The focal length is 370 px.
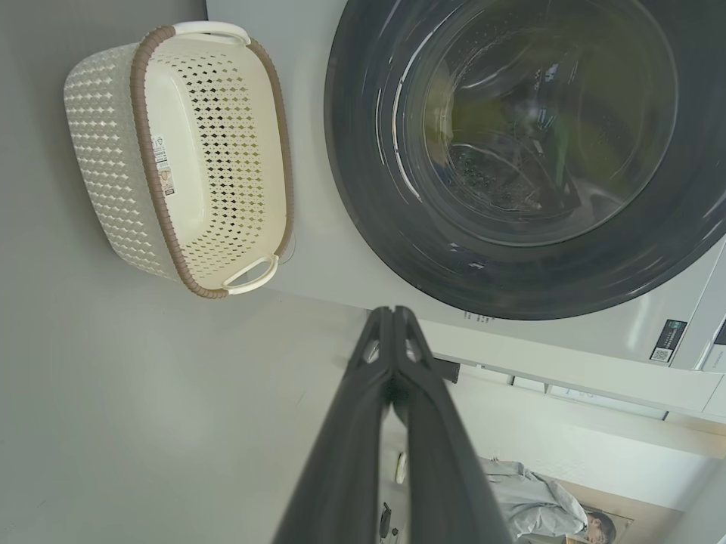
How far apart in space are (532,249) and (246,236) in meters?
0.411

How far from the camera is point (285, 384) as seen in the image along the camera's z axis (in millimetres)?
1010

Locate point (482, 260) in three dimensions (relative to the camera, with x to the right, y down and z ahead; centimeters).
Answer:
(16.0, -1.5, 48.1)

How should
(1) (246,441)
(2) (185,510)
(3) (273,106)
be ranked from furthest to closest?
(1) (246,441), (2) (185,510), (3) (273,106)

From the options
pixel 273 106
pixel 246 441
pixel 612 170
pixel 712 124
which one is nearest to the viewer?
pixel 712 124

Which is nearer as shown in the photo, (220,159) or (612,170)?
(612,170)

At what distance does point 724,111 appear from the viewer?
1.064ft

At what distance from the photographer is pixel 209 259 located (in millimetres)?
549

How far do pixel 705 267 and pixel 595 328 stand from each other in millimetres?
144

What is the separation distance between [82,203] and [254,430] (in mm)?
637

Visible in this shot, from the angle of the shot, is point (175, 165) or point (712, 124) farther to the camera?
point (175, 165)

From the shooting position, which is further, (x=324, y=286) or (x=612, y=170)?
(x=324, y=286)

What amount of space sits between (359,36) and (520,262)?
0.331m

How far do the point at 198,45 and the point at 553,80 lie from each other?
1.360 ft

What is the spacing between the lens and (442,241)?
1.647 feet

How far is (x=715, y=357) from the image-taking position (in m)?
0.442

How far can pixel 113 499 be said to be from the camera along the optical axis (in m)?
0.534

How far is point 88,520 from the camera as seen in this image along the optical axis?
1.632 ft

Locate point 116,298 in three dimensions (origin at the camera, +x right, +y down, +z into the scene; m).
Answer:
(-0.325, 0.036, 0.508)

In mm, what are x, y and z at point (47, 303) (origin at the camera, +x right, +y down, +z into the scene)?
(-350, 35, 425)

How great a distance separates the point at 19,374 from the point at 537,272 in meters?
0.597

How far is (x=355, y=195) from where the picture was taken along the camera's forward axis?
48.6 cm

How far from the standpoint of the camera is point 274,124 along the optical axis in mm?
509
